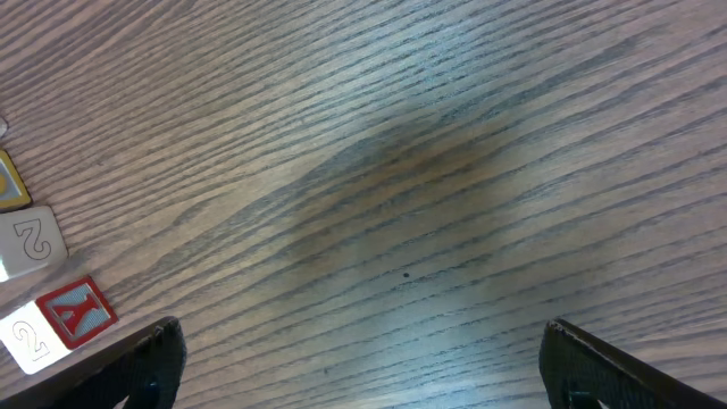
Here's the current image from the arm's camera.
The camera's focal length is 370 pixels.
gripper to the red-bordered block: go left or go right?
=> left
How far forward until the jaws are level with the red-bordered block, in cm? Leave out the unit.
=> 7.0
